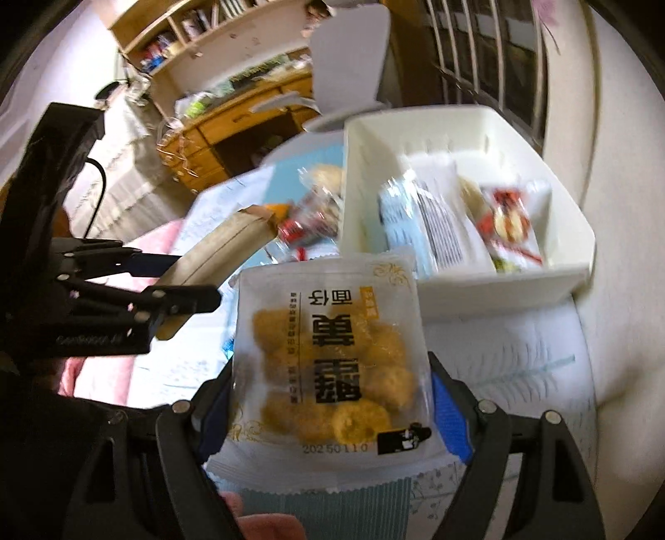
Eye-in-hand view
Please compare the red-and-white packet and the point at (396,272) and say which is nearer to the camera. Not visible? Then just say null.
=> The point at (396,272).
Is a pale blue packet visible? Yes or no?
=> Yes.
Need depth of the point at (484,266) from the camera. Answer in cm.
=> 20.2 cm.
